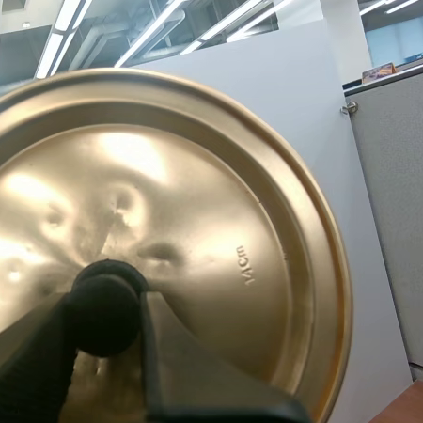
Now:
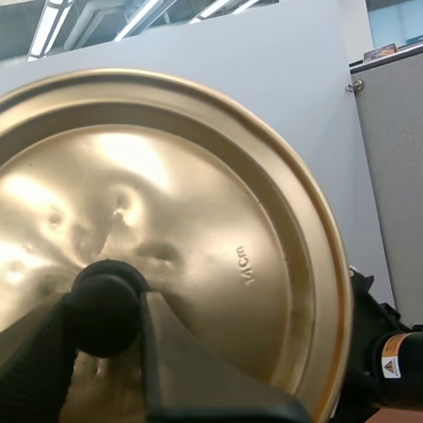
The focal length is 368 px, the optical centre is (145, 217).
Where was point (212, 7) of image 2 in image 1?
[213, 31]
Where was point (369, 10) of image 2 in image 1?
[367, 31]
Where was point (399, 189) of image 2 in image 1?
[397, 207]
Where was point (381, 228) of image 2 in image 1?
[381, 245]
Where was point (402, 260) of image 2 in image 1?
[404, 277]
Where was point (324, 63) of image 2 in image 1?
[319, 86]
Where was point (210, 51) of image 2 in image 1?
[208, 77]
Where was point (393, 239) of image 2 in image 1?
[394, 256]
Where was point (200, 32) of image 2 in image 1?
[198, 60]
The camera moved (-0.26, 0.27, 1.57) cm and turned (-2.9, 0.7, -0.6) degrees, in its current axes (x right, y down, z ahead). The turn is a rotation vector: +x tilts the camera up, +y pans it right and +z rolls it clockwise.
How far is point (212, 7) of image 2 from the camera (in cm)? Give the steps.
Same point in image 1: (213, 31)
Lens distortion: small
Corrected for the turn = (213, 31) rotated by (2.9, -0.7, 0.6) degrees = (212, 8)
Disparity in y = 8 - 7 = 1 px, too small to triangulate
Depth ≈ 395.1 cm
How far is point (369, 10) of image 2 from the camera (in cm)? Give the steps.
Same point in image 1: (367, 31)
Lens distortion: small
Corrected for the turn = (367, 31) rotated by (2.9, -0.7, 0.6) degrees = (369, 11)
Disparity in y = 11 - 10 = 1 px, too small to triangulate
Depth ≈ 396.2 cm
